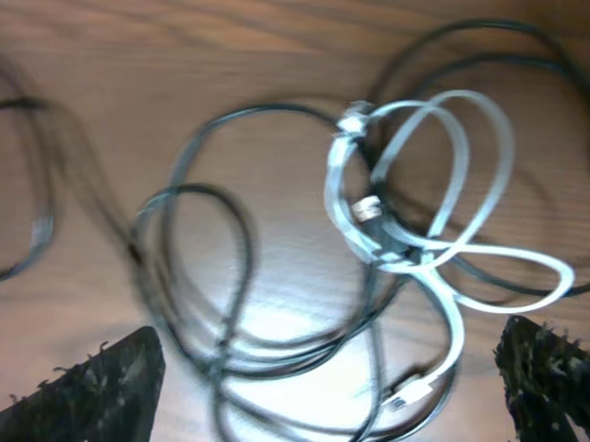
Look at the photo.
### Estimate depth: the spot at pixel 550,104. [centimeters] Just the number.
22.6

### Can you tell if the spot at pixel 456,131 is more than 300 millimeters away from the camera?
no

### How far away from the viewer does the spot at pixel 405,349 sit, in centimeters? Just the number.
24.8

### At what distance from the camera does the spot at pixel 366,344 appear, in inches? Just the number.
9.9

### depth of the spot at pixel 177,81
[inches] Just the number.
10.7

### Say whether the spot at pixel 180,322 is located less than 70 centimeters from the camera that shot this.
yes

